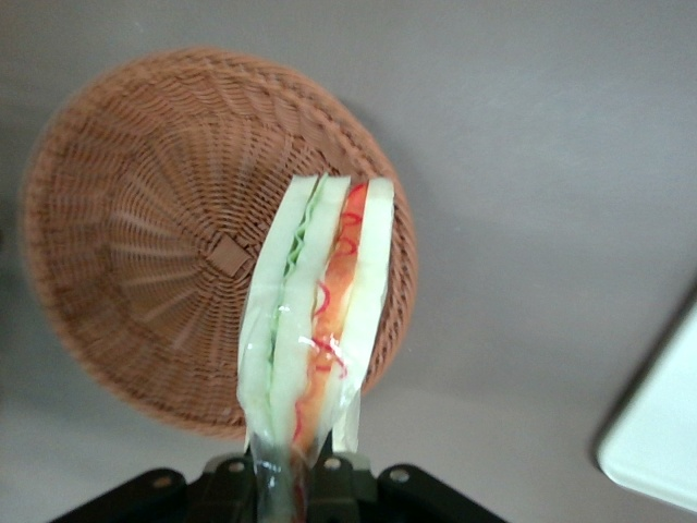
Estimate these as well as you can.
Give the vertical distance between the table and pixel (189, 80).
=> 4.0 centimetres
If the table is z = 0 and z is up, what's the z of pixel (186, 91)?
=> 3.3 centimetres
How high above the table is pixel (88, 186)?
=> 2.4 centimetres
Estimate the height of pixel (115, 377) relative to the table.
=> 4.8 centimetres
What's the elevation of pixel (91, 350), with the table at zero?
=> 4.5 centimetres
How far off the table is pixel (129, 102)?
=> 3.8 centimetres
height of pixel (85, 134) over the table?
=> 4.0 centimetres
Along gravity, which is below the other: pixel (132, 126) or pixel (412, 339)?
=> pixel (412, 339)
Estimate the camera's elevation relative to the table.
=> 33.7 centimetres
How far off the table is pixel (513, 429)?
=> 0.0 centimetres
